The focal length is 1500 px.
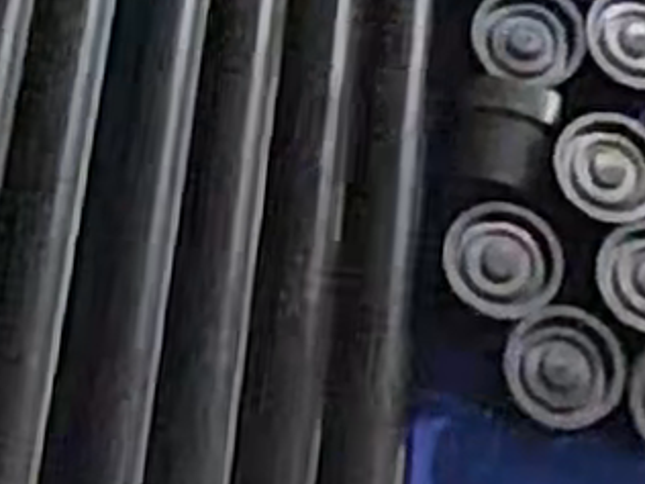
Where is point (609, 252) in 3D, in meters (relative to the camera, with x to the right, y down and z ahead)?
(0.086, 0.003, 0.464)

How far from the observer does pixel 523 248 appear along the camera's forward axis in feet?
1.514

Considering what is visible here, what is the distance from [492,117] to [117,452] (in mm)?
157

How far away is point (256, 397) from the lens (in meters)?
0.448

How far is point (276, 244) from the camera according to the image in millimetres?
462

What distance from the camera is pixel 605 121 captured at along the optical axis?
47.8 cm

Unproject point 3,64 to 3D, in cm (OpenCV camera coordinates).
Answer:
(-10.0, -5.6, 46.5)

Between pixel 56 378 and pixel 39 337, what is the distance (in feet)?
0.044

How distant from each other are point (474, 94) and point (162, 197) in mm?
104

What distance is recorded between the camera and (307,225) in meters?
0.465

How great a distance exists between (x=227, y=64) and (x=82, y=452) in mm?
131

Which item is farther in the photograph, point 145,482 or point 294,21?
point 294,21

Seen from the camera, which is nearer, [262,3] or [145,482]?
[145,482]

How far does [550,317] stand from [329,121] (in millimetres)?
91

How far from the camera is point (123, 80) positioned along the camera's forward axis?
472 millimetres

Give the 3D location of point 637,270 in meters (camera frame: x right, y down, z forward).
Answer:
(0.095, 0.008, 0.465)

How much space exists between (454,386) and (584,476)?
0.156ft

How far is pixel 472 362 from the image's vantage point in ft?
1.512

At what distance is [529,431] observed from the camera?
18.18 inches

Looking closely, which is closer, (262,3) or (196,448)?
(196,448)

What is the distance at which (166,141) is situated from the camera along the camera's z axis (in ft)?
1.537
